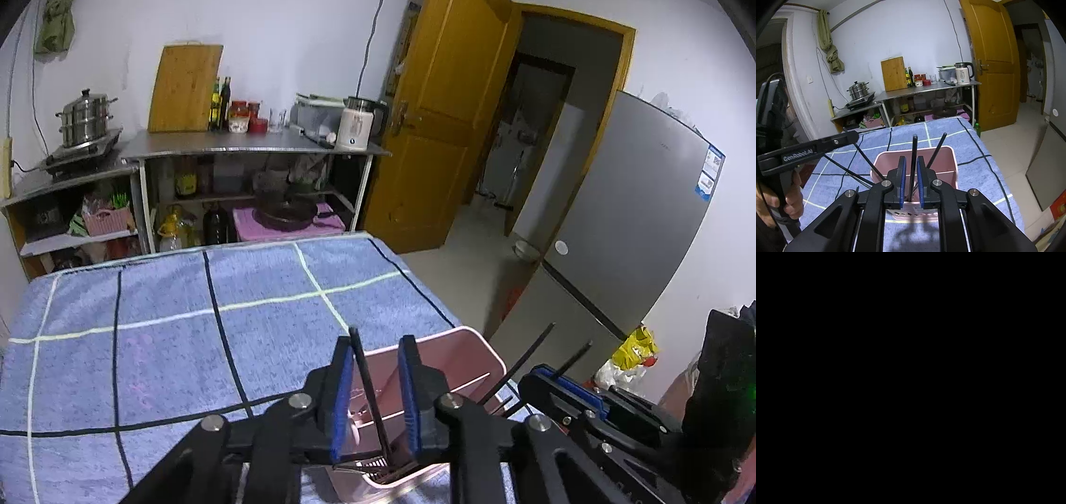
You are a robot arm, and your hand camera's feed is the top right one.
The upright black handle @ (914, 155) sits 11 centimeters from the camera.
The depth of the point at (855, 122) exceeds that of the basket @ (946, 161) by 124 centimeters.
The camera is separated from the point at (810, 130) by 101 centimeters.
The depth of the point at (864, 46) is 127 centimeters.
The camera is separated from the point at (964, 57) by 130 centimeters.
